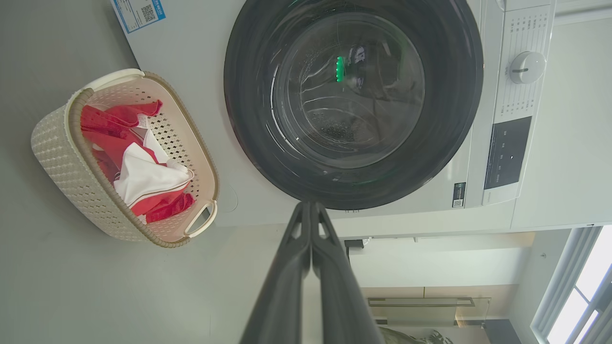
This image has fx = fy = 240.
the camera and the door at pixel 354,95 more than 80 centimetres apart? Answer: No.
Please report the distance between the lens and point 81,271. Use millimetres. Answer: 381 millimetres.
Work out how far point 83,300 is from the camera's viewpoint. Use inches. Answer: 15.0 inches.
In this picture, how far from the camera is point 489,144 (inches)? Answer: 15.3 inches.
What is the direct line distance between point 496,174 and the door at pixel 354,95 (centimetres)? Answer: 29.2 centimetres.
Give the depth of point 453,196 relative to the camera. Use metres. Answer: 0.433 metres.
